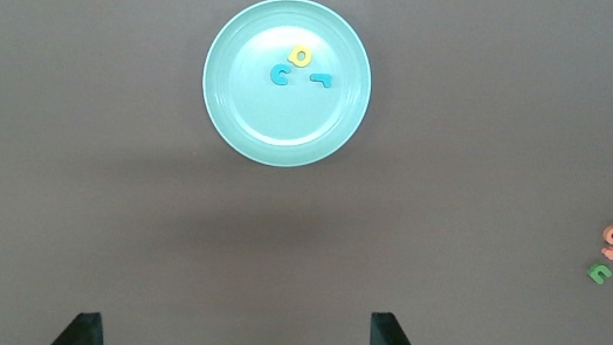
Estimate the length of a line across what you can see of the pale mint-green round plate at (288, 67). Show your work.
Real size ~ 19.5 cm
Edge pixels: (204, 81), (370, 81)
Size in pixels = 370 - 204 = 166 px
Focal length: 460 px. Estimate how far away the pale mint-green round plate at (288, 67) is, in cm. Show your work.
Depth = focal length * real size / size in pixels = 460 * 19.5 / 166 = 54.0 cm
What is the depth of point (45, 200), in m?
0.581
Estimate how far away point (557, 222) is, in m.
0.597
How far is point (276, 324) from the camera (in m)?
0.620
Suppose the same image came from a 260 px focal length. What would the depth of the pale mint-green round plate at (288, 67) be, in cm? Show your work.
Depth = focal length * real size / size in pixels = 260 * 19.5 / 166 = 30.5 cm
